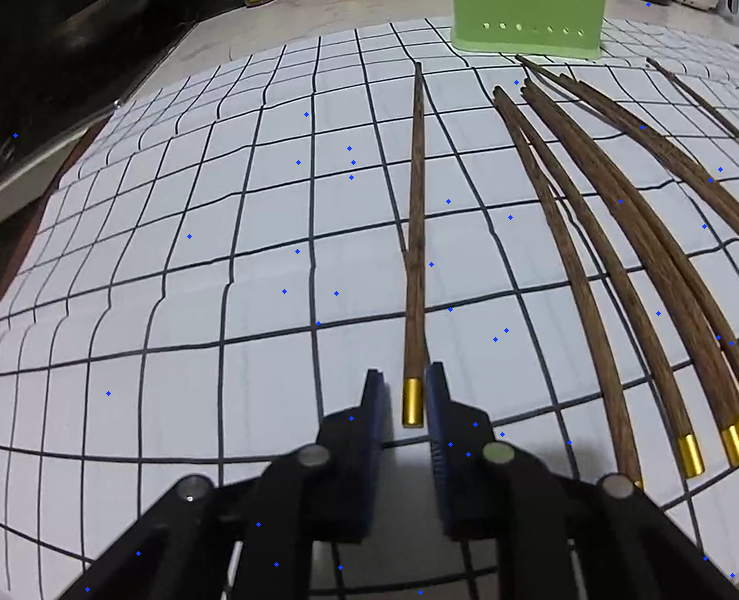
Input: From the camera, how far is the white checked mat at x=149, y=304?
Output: 170 mm
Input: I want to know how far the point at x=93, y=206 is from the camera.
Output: 241 mm
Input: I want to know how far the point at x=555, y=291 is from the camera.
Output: 140 mm
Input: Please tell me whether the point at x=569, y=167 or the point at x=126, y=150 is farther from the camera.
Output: the point at x=126, y=150
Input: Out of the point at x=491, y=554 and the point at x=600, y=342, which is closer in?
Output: the point at x=491, y=554
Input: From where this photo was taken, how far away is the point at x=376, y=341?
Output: 141 mm
